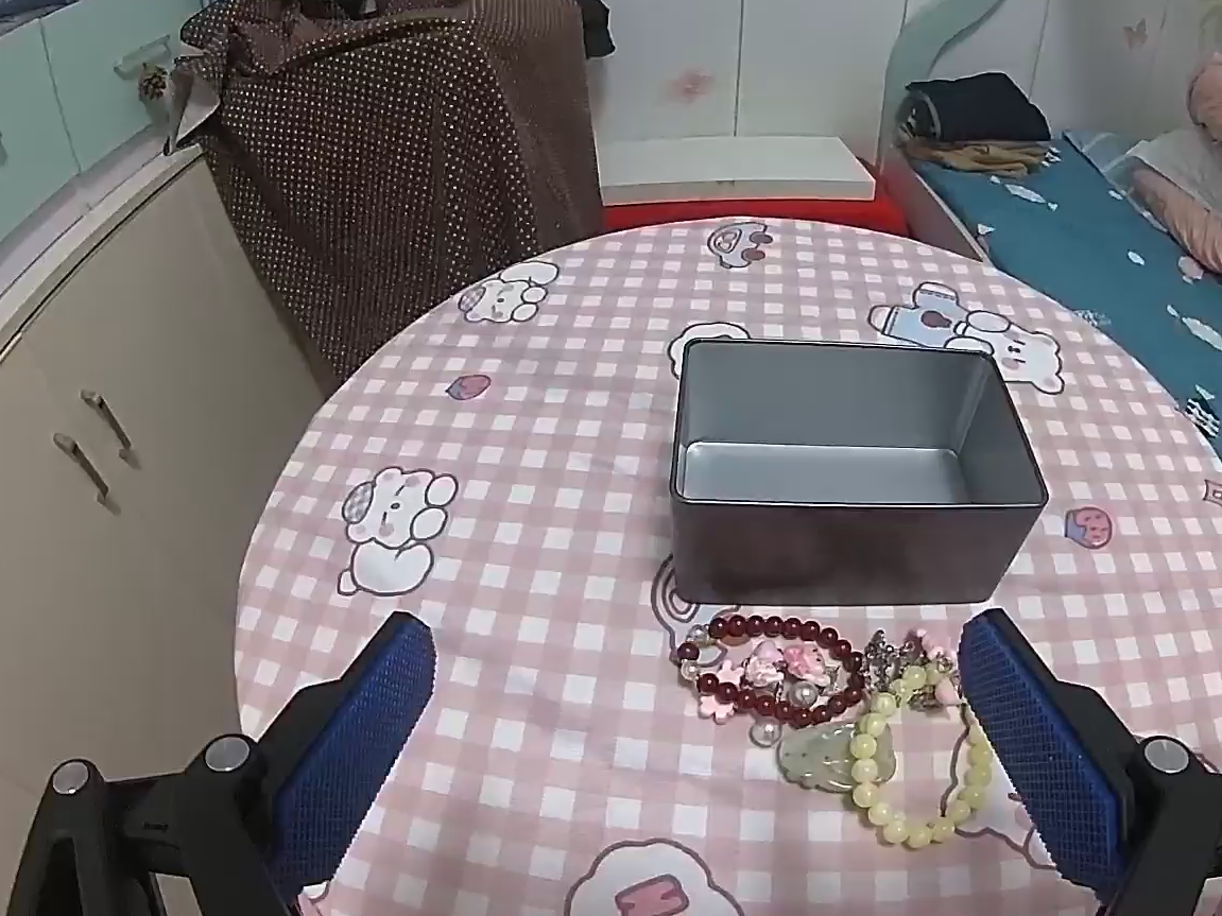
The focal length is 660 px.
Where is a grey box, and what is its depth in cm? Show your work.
Pixel: (831, 472)
Opposite edges: (856, 604), (862, 345)
Size in the image = √((862 - 856)² + (604 - 345)²) = 259 px
Actual size ≈ 11.8 cm
Depth = focal length × actual size / size in the image = 660 × 11.8 / 259 = 30.1 cm
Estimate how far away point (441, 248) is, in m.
0.85
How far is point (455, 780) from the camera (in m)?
0.22
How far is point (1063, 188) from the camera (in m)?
1.31
